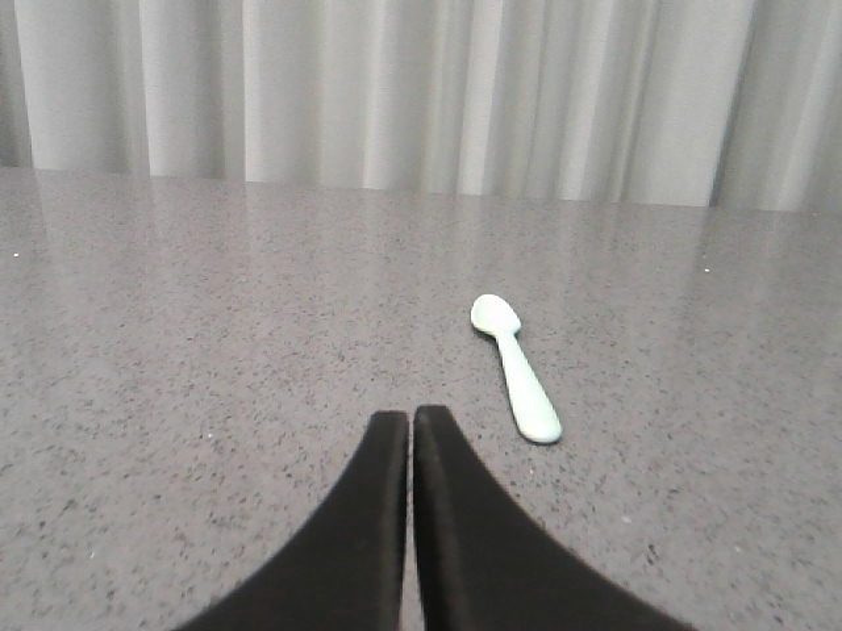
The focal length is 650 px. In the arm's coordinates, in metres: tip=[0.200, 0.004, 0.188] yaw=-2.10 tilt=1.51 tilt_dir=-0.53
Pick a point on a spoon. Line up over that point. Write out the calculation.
Spoon: at (495, 318)
Spot straight below the gripper: below the image
Offset right in the image ≈ 0.071 m
Offset up in the image ≈ 0.283 m
Image right, in the arm's axes = (cos(yaw), sin(yaw)) = (cos(-2.10), sin(-2.10)) = (-0.505, -0.863)
Image up, in the arm's axes = (-sin(yaw), cos(yaw)) = (0.863, -0.505)
Move = offset right × image right + offset up × image up = 0.071 × (-0.505, -0.863) + 0.283 × (0.863, -0.505) = (0.208, -0.204) m
Goal = tip + move = (0.200, 0.004) + (0.208, -0.204) = (0.408, -0.200) m
Length of the move = √(0.208² + (-0.204)²) = 0.291 m
Already lined up (within 0.02 m)? 0.291 ≥ 0.02, so no
